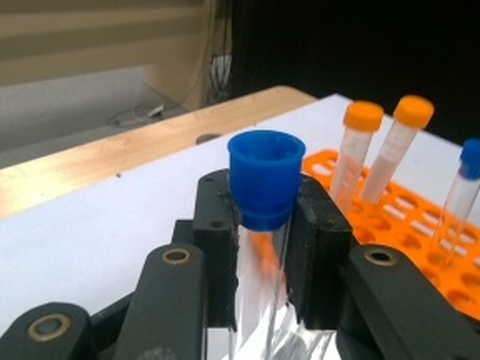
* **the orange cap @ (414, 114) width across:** 2 cm.
